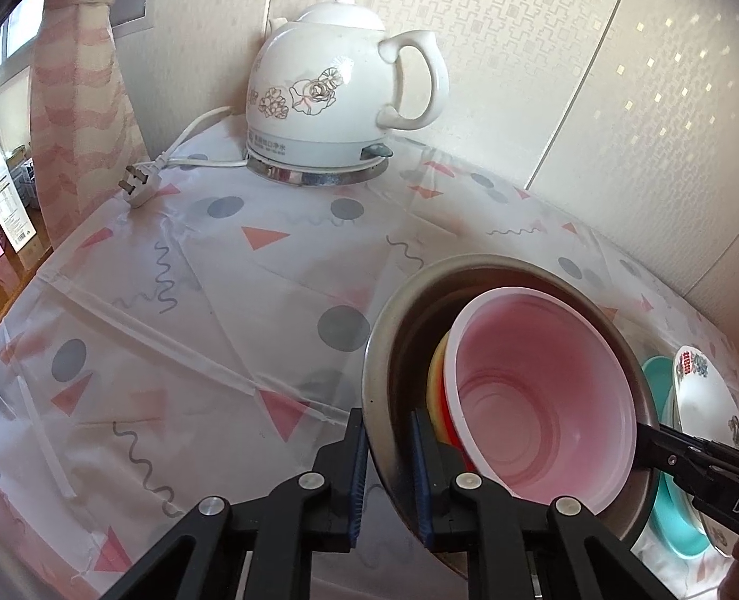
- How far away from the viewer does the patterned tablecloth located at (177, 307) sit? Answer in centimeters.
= 17.5
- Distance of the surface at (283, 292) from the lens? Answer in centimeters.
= 19.7
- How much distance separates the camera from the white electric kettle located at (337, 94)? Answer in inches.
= 8.7
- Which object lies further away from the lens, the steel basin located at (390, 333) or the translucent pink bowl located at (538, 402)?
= translucent pink bowl
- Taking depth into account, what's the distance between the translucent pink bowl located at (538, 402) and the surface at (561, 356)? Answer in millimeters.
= 30
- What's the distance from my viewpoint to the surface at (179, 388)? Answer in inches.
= 5.7
